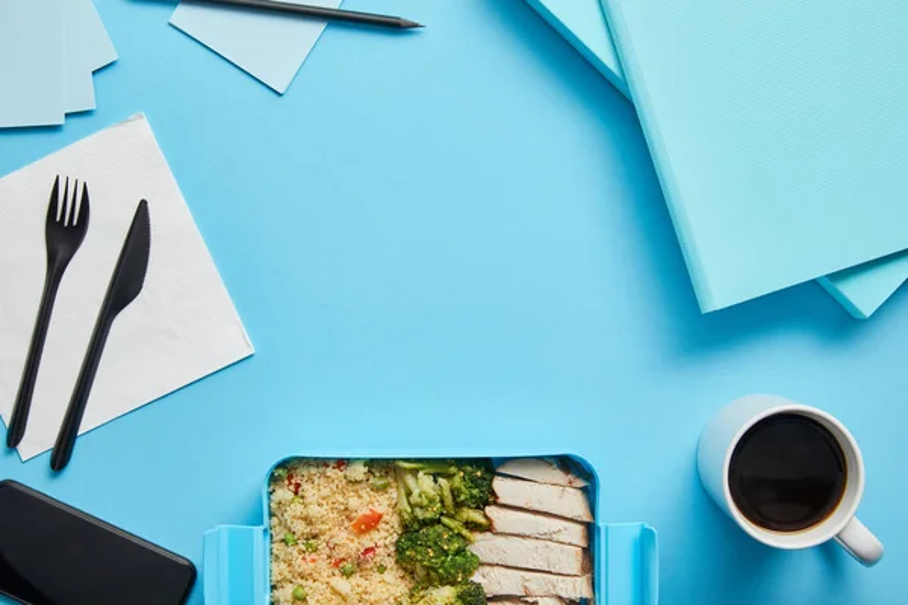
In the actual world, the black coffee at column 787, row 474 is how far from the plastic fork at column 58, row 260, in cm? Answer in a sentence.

A string stretched from the black coffee at column 787, row 474 to the plastic fork at column 58, row 260 would measure 45.3 cm.

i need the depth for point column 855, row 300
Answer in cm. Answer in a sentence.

The camera is separated from point column 855, row 300 by 81.9 cm.

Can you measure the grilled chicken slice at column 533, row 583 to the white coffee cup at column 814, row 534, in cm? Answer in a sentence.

A straight line from the grilled chicken slice at column 533, row 583 to the white coffee cup at column 814, row 534 would be 16.4 cm long.

